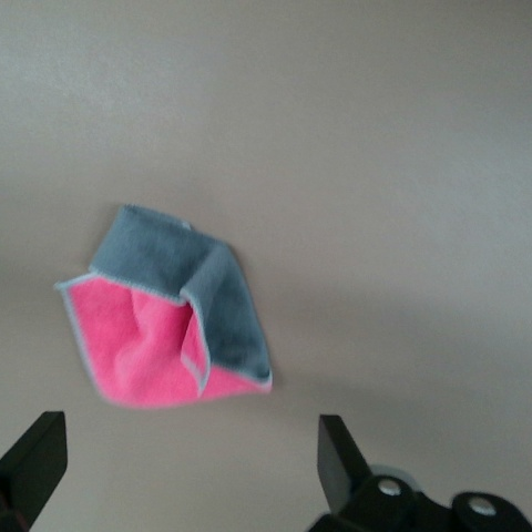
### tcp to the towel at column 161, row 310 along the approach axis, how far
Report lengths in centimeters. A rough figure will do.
around 19 cm

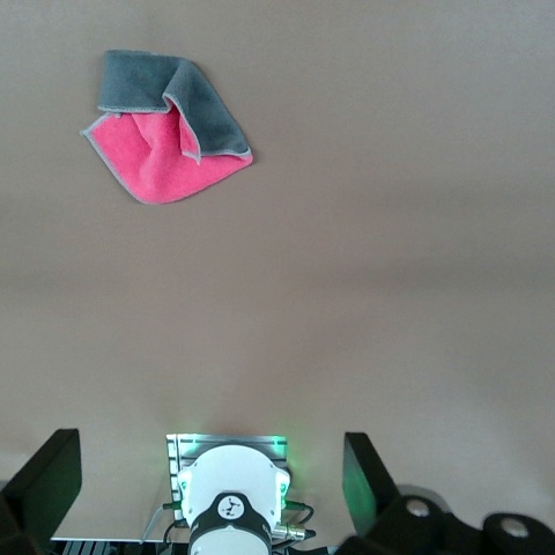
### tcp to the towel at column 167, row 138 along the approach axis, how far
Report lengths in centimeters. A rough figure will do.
around 37 cm

